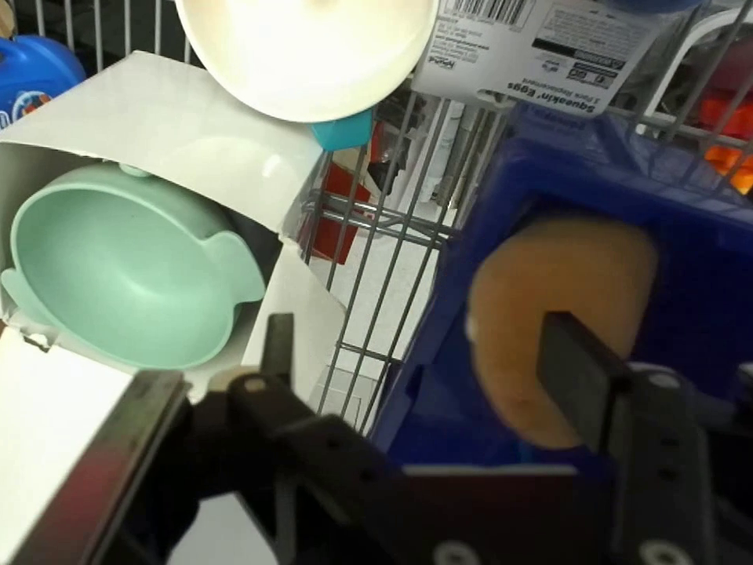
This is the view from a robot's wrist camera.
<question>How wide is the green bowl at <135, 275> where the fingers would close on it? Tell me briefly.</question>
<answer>115 mm, roughly.</answer>
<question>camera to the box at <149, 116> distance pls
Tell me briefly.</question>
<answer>303 mm or so.</answer>
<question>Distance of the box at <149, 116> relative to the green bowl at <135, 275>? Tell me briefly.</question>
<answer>It's about 88 mm.</answer>
